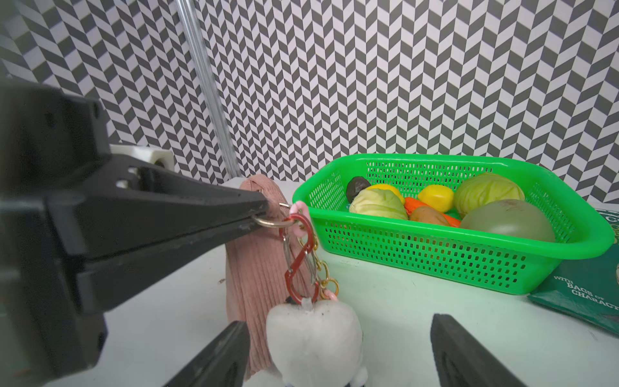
Give me the side offset to the red carabiner, measured from the fingertips.
A. 2.2cm to the right
B. 2.2cm to the left
B. 2.2cm to the left
What's the left-right separation from the fingertips to the green basket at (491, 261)?
A. 19.1cm to the right
B. 19.1cm to the left
A. 19.1cm to the right
sideways move needed to align with the dark green crisp packet?
A. 27.3cm to the right
B. 27.3cm to the left
A. 27.3cm to the right
